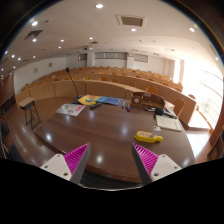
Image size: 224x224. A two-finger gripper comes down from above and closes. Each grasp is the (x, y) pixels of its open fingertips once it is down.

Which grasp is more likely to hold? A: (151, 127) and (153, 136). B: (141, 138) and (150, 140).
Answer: A

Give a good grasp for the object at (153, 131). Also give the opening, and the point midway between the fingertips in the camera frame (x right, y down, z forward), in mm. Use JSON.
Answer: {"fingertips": [[151, 131], [159, 133]], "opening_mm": 60, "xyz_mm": [262, 126, 473]}

